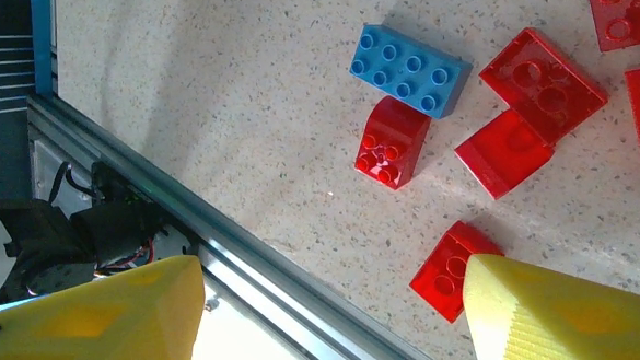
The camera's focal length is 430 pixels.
The red lego @ (632, 0) is located 6.6 inches from the end effector's fingertips.
The lateral offset of the blue brick @ (416, 73) from the gripper fingertips is 1.9 inches right.
